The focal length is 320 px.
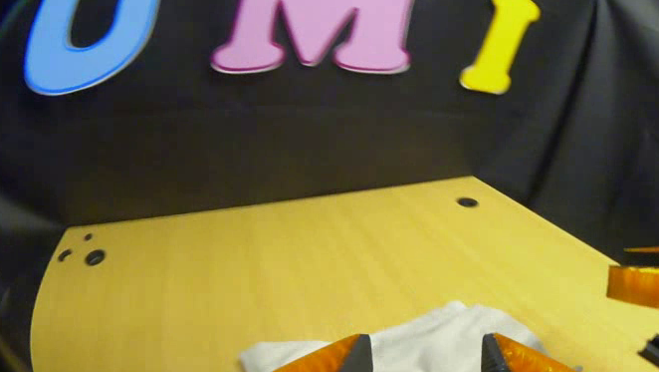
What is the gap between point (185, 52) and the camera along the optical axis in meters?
0.520

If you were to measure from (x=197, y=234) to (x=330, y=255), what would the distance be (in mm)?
301

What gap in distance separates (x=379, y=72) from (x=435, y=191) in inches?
16.90

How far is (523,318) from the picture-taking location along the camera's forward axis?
15.28 inches

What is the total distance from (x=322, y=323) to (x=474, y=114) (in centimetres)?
67.2

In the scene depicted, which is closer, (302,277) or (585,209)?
(302,277)

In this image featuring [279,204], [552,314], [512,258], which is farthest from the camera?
[279,204]

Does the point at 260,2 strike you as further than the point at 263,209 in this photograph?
No

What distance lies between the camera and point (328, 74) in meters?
0.620

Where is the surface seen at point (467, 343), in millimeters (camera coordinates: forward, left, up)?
(338, -164, -235)

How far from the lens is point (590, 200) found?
0.831m

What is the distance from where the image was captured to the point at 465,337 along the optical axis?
0.350 metres

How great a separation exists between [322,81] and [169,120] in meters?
0.329

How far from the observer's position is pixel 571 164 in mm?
819

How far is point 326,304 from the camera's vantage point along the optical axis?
461 millimetres

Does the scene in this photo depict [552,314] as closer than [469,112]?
Yes

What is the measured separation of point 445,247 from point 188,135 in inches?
23.45

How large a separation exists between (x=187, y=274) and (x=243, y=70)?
0.429 meters

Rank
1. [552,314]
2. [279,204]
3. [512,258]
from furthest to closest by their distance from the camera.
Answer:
[279,204] → [512,258] → [552,314]

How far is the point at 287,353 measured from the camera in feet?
1.011

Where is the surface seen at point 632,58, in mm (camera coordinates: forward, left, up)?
(613, -949, 521)

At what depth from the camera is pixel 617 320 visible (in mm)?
338

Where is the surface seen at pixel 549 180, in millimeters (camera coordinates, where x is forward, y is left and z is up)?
(896, -743, 28)
